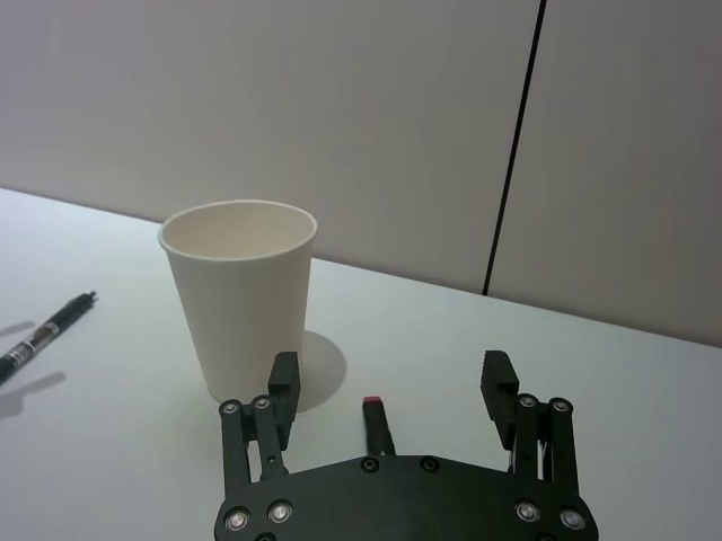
estimated depth of point <372, 71>:
37.4 cm
estimated 3D distance, point <472, 433> to point <62, 25>:
55.7 cm
range to point <15, 233>:
48.9 cm
larger camera distance point <62, 25> or point <363, 127>:
point <62, 25>
